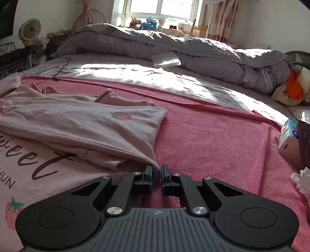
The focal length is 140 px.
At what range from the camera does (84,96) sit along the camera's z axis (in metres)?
0.28

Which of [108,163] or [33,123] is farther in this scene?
[33,123]

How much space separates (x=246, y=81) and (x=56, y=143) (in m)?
0.91

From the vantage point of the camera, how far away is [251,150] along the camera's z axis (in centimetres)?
23.8

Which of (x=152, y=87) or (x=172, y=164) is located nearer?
(x=172, y=164)

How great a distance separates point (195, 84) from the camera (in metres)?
0.55

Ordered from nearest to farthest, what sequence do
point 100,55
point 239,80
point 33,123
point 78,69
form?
point 33,123 < point 78,69 < point 239,80 < point 100,55

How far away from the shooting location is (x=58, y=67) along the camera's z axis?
52.3cm

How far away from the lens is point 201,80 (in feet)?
2.10

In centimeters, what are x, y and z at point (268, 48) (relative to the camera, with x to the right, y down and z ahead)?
(132.3, -101.8, 111.1)

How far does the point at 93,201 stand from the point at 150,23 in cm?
317.8

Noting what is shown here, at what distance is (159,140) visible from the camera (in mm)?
216

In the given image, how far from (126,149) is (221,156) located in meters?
0.15

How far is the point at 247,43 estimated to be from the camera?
1606 millimetres

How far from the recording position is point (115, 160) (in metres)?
0.14

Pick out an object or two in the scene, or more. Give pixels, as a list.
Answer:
- tissue pack (289, 135)

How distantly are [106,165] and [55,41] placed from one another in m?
2.16

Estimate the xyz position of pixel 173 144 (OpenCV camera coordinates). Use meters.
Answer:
(0.022, 0.016, 0.213)
